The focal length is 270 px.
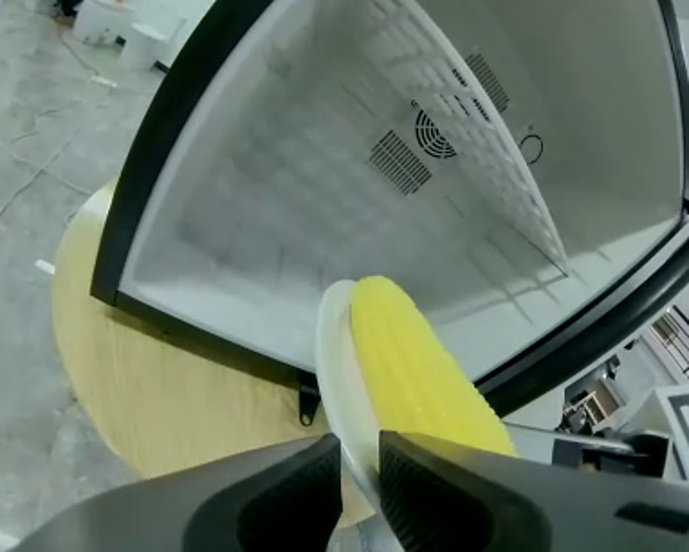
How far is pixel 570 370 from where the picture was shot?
0.825 feet

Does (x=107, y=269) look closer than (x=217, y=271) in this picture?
Yes

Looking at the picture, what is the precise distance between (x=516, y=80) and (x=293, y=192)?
331 millimetres

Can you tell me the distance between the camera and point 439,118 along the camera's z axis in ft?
0.881

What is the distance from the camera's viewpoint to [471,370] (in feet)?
1.040

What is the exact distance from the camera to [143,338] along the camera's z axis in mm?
201

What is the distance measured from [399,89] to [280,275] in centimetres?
25.9

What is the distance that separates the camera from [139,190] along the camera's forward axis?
132mm

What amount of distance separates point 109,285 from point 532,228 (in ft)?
1.346

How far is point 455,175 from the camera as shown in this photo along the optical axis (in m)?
0.362

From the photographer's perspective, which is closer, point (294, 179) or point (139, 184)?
point (139, 184)

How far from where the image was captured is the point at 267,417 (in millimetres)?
233

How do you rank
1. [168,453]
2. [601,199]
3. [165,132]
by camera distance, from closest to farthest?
[165,132] < [168,453] < [601,199]

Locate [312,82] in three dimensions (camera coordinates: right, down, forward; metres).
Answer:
(-0.037, -0.221, 0.280)

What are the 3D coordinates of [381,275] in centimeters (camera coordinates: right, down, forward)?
(6.0, -0.2, 44.3)

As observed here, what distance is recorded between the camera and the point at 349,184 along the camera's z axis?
0.358 m

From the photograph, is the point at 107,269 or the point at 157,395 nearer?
the point at 107,269

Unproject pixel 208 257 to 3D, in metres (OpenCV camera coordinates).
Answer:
(-0.128, -0.019, 0.244)

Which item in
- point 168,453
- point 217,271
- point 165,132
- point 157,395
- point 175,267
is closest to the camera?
point 165,132

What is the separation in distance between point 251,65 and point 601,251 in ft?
1.257

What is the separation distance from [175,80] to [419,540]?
0.214 meters

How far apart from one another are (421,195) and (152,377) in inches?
14.98

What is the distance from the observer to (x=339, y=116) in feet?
1.004
